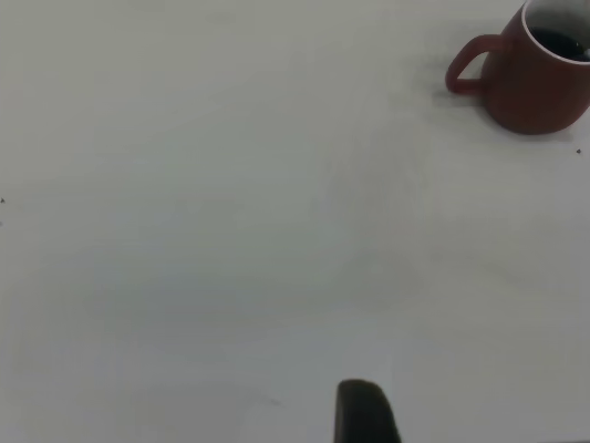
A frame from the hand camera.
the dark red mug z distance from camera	21 inches
